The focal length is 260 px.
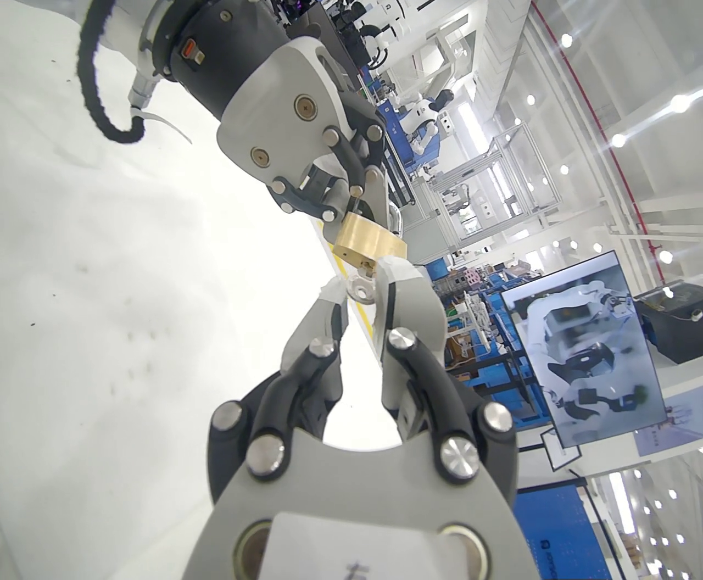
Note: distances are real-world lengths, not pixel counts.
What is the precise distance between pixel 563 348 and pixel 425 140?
2.701m

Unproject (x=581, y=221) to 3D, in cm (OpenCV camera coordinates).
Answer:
(480.1, -108.1, 531.3)

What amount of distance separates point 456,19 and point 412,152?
4377 mm

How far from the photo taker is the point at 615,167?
4353 millimetres

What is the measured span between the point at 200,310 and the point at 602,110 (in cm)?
655.3

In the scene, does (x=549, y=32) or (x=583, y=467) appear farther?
(x=549, y=32)

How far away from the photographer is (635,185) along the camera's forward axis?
165.56 inches

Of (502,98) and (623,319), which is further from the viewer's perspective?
(502,98)

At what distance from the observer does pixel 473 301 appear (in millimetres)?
3033

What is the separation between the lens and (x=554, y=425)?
193.4 cm

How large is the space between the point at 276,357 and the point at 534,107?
23.594 ft

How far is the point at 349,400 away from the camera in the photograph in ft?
1.431

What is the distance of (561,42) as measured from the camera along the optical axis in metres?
4.151

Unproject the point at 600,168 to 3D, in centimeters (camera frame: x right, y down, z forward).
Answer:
(447.9, -189.9, 449.0)

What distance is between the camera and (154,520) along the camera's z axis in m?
0.168

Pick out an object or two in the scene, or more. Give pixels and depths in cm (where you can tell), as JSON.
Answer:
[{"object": "key", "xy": [361, 290]}, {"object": "padlock", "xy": [368, 241], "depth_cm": 16.4}]

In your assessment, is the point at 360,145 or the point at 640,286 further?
the point at 640,286

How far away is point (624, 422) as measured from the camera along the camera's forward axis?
1765 mm
